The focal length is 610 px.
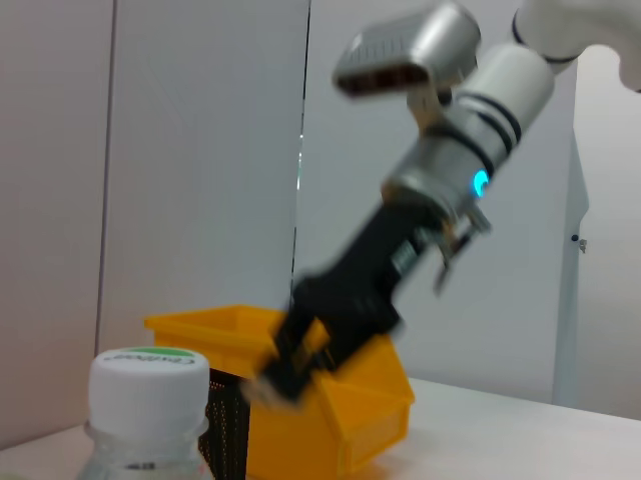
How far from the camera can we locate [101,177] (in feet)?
2.067

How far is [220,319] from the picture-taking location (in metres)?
0.645

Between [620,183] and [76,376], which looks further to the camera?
[620,183]

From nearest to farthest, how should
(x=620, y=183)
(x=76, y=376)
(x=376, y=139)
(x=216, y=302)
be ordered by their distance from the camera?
(x=76, y=376)
(x=216, y=302)
(x=376, y=139)
(x=620, y=183)

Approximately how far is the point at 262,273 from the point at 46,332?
0.372 meters

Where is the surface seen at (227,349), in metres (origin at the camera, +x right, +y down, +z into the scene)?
(-0.073, 0.091, 0.518)

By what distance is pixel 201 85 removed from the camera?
2.495 ft

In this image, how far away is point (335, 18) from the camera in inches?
38.43

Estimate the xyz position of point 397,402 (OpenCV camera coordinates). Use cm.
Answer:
(7.5, 14.5, 55.4)

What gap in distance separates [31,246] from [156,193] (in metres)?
0.169

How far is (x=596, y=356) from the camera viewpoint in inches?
67.02

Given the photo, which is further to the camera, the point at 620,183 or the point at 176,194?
the point at 620,183

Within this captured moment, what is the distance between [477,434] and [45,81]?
1.855 ft

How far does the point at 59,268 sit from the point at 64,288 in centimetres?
2.1

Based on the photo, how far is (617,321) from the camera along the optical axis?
168.1 cm

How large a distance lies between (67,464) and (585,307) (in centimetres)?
152.8

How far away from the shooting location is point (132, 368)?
0.522 ft

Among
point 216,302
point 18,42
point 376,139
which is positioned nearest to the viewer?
point 18,42

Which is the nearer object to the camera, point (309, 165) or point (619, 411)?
point (309, 165)

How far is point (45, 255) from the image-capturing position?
57.8 cm

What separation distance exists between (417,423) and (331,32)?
61.8 cm

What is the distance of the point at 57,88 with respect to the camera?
578 mm

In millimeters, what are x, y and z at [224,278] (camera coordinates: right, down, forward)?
(-121, 49, 826)
